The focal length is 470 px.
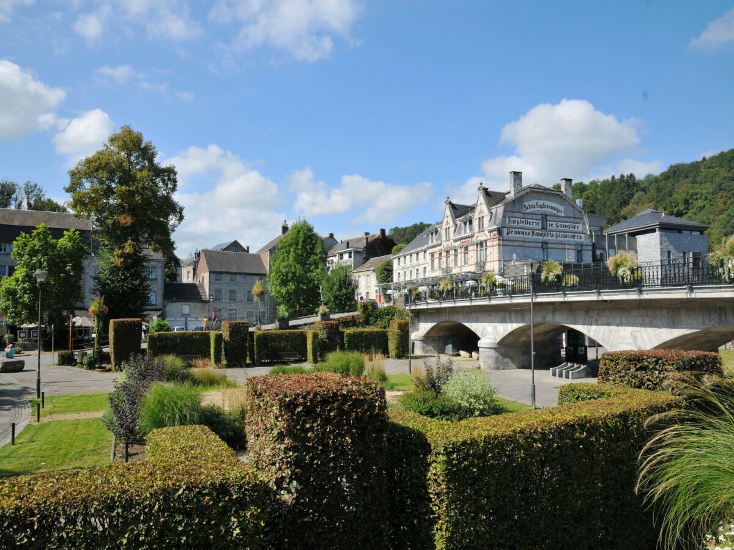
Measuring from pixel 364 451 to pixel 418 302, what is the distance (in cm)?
3227

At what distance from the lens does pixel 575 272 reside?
22625 mm

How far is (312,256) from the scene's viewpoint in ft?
176

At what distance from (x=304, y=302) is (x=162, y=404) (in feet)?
145

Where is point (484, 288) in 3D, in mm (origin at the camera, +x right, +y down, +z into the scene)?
(7518, 840, 29766)

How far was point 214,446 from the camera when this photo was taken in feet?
18.9

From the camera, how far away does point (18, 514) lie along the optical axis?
348 centimetres

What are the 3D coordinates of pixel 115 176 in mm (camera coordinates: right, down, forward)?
(-18161, -7101, 33719)

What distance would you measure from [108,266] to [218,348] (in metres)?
12.0

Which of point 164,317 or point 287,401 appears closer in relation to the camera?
point 287,401

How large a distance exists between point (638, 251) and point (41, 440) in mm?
30131

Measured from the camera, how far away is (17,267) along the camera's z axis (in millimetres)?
38969

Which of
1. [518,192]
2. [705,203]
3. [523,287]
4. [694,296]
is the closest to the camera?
[694,296]

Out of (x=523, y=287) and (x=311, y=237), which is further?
(x=311, y=237)

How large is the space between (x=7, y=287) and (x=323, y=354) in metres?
28.1

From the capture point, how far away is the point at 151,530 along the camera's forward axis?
387 cm

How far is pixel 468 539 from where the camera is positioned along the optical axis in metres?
5.33

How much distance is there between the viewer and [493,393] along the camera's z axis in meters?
13.8

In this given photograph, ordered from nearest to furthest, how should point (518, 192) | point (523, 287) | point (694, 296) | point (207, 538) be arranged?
point (207, 538) < point (694, 296) < point (523, 287) < point (518, 192)

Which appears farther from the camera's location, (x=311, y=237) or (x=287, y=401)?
(x=311, y=237)

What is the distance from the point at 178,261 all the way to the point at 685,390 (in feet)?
229

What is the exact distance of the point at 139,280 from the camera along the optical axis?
3375 centimetres

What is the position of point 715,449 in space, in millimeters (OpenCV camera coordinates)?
(3576, 1793, 4785)
